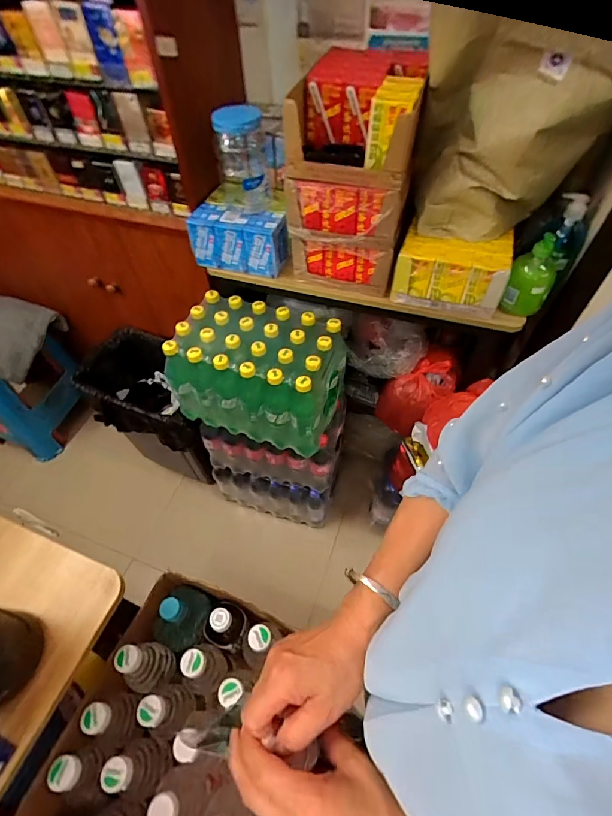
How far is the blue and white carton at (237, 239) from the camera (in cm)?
87.3
